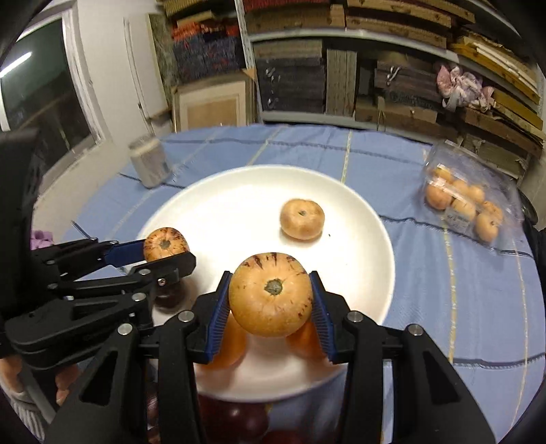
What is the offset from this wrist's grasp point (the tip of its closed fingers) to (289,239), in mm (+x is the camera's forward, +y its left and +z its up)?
(94, -20, 21)

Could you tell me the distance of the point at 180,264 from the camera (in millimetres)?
140

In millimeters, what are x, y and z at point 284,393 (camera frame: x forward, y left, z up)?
(96, -9, -102)

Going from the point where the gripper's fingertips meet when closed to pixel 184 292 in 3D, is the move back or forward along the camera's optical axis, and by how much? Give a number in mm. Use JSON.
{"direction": "forward", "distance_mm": 49}

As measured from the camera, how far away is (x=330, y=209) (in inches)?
9.00

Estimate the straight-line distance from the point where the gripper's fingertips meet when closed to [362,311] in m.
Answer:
0.078

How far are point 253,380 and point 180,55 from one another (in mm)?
1737

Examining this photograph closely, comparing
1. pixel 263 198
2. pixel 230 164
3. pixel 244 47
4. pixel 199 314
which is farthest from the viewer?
pixel 244 47

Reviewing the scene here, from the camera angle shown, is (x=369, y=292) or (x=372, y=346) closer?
(x=372, y=346)

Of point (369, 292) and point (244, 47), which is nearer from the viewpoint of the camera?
point (369, 292)

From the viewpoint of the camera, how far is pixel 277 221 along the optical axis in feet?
0.795

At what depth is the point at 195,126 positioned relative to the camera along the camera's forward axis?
1.227 m

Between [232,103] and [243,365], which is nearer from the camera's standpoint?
[243,365]

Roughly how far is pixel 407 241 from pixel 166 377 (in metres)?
0.244

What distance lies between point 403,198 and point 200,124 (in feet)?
4.283

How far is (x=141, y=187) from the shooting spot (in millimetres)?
356

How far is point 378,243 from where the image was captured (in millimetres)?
172

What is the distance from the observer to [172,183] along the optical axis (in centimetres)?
34.8

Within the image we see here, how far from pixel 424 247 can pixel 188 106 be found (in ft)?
4.779

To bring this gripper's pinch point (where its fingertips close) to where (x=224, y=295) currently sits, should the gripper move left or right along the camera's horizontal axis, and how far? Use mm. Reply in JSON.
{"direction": "left", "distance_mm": 23}

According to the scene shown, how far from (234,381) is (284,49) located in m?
1.294

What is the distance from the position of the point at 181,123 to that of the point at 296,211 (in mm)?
1408

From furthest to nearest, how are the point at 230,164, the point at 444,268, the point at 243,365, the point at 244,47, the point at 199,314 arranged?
the point at 244,47
the point at 230,164
the point at 444,268
the point at 243,365
the point at 199,314

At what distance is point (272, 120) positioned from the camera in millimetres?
1185

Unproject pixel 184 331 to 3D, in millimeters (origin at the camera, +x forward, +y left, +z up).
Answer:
(65, 31, -39)

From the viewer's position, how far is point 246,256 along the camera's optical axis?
0.708 ft

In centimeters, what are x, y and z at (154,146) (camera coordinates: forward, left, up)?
(30.6, 20.0, 13.5)
